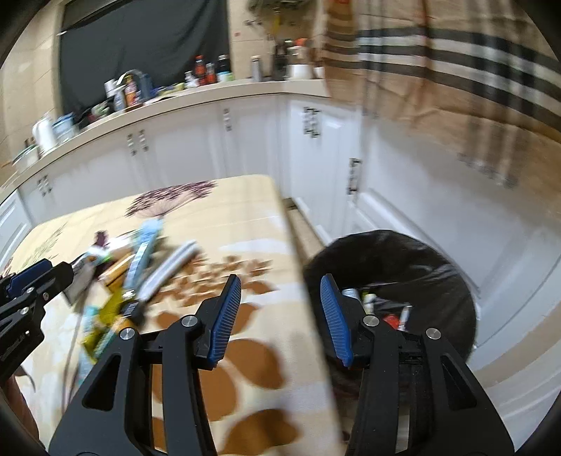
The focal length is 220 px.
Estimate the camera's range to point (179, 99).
78.8 centimeters
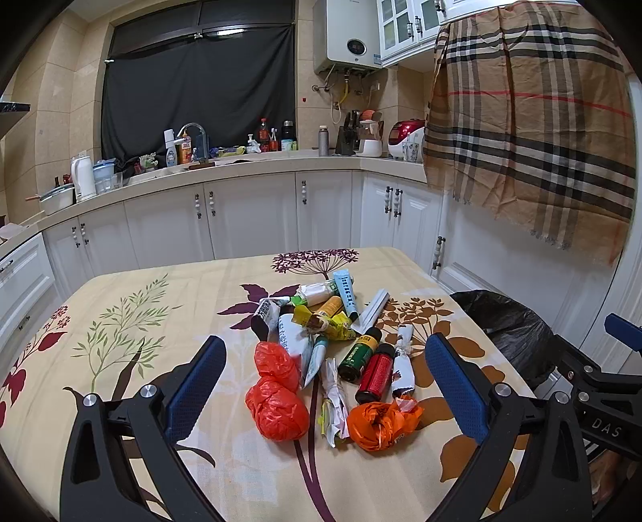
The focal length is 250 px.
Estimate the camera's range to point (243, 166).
98.4 centimeters
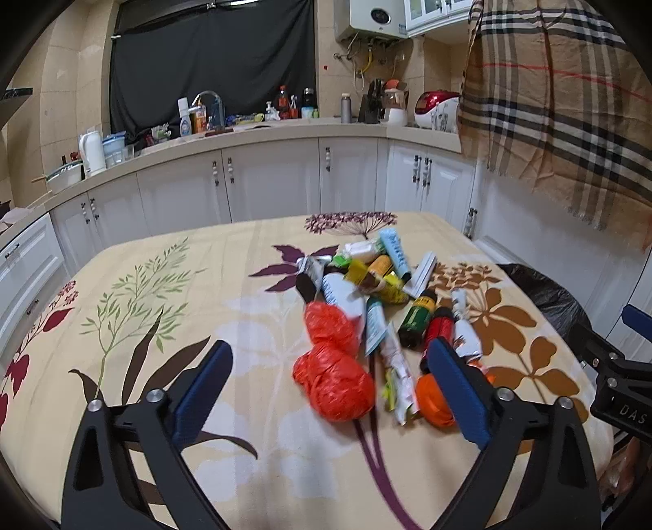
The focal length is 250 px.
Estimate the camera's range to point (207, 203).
101.7 centimeters
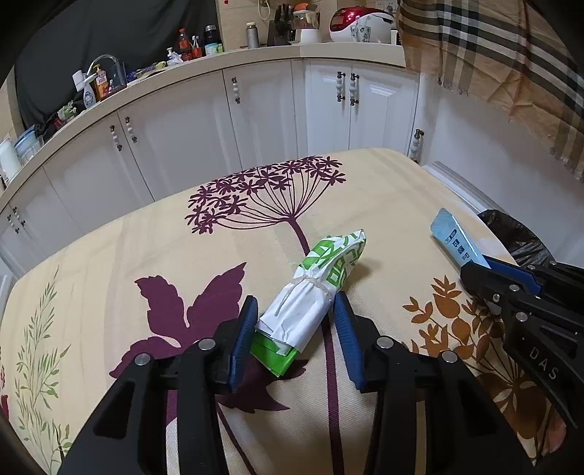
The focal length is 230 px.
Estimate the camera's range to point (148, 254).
16.8 centimeters
